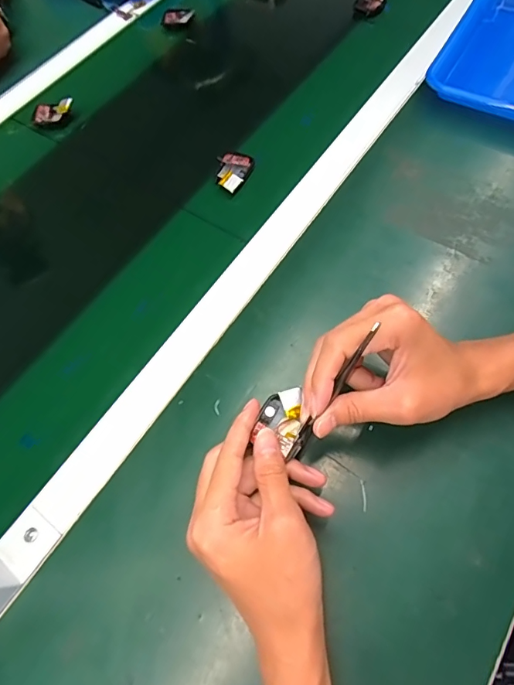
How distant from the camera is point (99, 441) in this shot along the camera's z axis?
389mm

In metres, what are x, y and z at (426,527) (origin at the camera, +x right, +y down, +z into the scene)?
(0.129, 0.139, 0.344)

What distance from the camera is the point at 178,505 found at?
361 mm

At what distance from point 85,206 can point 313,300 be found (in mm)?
1057

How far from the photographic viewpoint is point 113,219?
1312 millimetres

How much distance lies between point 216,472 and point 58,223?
1132mm

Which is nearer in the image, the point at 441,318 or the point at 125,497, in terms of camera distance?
the point at 125,497

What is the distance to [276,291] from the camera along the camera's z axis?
1.407ft

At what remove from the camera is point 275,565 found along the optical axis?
0.889 feet

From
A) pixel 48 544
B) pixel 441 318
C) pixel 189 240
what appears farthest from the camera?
pixel 189 240

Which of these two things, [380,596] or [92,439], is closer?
[380,596]

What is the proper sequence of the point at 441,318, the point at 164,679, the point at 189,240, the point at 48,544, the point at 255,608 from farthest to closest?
the point at 189,240 → the point at 441,318 → the point at 48,544 → the point at 164,679 → the point at 255,608

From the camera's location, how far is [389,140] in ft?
1.589

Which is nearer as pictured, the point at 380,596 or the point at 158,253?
the point at 380,596

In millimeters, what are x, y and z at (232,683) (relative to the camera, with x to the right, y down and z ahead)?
(-16, 227, 314)

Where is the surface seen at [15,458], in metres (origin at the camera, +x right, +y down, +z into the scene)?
(-0.210, 0.099, 0.398)

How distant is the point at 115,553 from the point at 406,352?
26.4 cm

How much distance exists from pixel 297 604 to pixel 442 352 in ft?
0.589

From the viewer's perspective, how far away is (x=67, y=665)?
328 millimetres

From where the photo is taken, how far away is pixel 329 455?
1.223 ft

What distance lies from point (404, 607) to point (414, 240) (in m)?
0.316

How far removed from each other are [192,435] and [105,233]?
3.589 ft

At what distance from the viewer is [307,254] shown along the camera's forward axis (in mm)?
438
